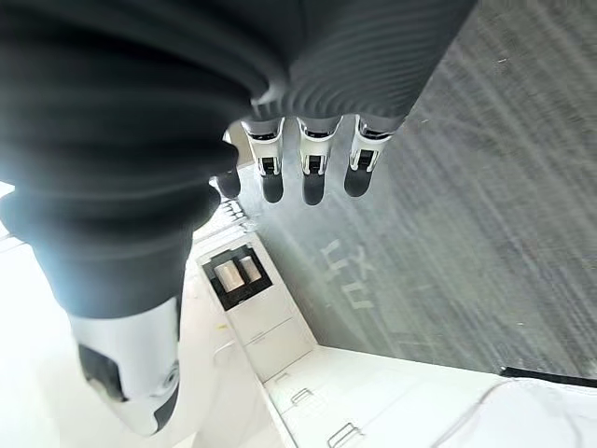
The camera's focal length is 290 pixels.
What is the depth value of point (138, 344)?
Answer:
0.07 metres.
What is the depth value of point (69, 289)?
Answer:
0.06 metres.
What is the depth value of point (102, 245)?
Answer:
0.06 metres.
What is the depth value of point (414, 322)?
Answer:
1.30 metres.
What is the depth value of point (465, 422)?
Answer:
0.85 metres.
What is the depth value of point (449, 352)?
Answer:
1.19 metres.
